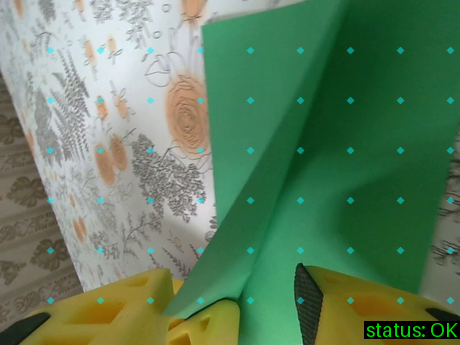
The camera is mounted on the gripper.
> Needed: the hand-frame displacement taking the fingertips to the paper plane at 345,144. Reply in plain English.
The three-part move needed to put the fingertips on the paper plane at 345,144 is 1.4 inches right, 1.6 inches up and 0.7 inches forward.
